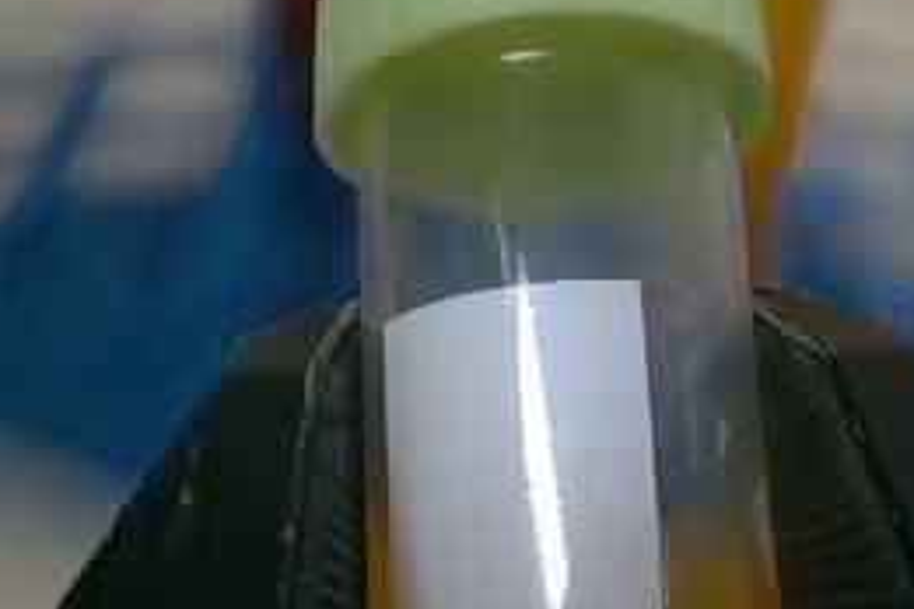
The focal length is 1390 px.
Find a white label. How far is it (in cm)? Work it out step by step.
Pixel: (527, 526)
Edges: (398, 607), (664, 593)
Size in the image = √((664 - 398)² + (607 - 593)²) = 266 px
Real size ≈ 1.6 cm
Distance = focal length · real size / size in the image = 1390 · 1.6 / 266 = 8.4 cm
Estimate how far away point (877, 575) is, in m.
0.072
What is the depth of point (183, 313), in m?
0.216
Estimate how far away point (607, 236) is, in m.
0.087
